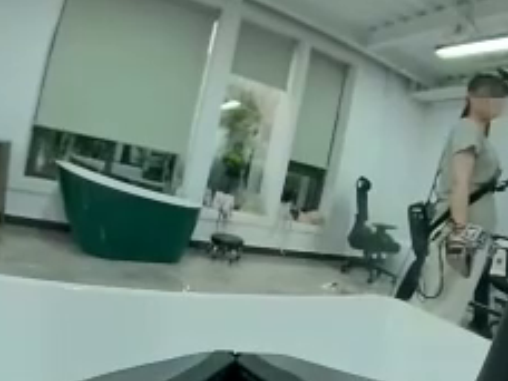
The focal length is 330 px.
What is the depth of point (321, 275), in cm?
340.1
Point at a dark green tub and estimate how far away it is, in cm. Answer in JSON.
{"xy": [125, 219], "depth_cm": 246.7}
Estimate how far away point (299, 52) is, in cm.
366.4
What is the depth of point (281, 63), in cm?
364.4
